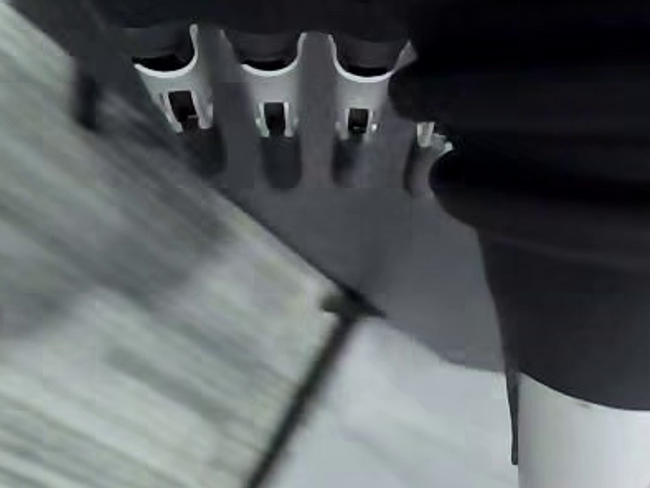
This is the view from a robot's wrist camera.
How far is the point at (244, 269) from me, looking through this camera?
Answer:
28.8 inches from the camera.
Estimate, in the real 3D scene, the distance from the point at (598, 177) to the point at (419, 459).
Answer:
They're about 25.3 inches apart.
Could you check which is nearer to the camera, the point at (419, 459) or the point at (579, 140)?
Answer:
The closer one is the point at (579, 140).
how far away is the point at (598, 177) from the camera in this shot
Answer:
Roughly 2.7 inches from the viewpoint.
